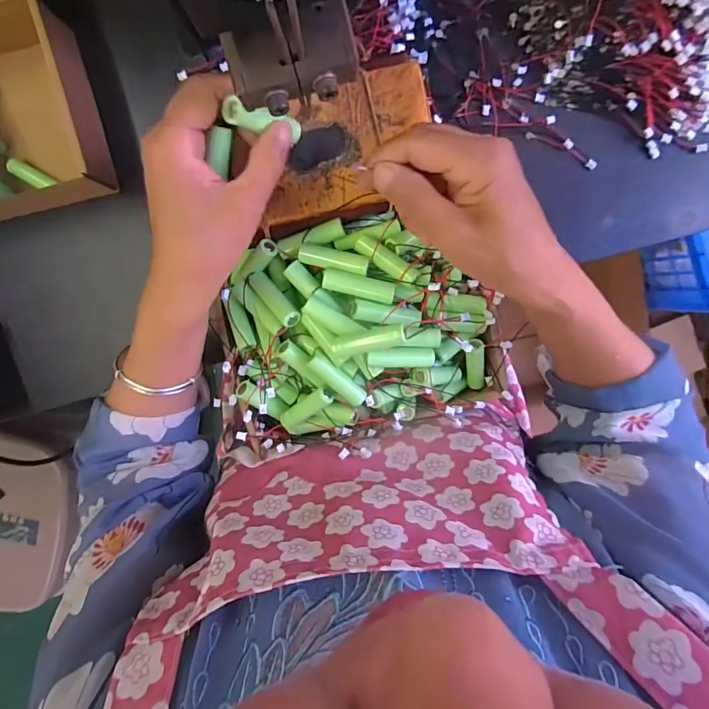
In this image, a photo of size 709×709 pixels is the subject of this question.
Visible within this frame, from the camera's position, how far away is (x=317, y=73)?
196 millimetres

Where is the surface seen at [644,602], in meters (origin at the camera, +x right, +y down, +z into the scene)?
(0.125, 0.107, 0.189)

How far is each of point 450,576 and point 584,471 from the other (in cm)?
14.4

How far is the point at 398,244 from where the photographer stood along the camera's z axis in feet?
0.979

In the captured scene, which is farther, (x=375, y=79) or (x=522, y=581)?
(x=375, y=79)

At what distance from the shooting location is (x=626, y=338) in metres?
0.277

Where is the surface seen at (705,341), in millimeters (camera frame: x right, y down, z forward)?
(827, -31, 1038)

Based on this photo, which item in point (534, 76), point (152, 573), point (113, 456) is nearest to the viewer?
point (152, 573)

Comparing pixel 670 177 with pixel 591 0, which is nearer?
pixel 591 0

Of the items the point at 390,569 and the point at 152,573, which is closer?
the point at 390,569

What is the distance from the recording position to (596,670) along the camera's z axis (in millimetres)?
183

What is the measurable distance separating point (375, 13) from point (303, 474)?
0.367 meters

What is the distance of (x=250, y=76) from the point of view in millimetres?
191

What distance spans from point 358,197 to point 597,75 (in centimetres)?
24.5

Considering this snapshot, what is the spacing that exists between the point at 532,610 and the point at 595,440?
0.152 m

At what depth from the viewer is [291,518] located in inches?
10.24

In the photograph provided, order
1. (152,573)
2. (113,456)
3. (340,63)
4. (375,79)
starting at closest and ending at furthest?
(340,63) < (152,573) < (375,79) < (113,456)

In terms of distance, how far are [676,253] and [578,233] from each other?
0.576 meters

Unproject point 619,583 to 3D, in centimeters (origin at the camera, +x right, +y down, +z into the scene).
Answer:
(11.9, 10.3, 19.7)

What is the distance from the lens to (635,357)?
0.932ft

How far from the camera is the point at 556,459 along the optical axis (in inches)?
12.70

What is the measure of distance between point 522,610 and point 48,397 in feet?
1.445

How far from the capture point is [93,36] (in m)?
0.363
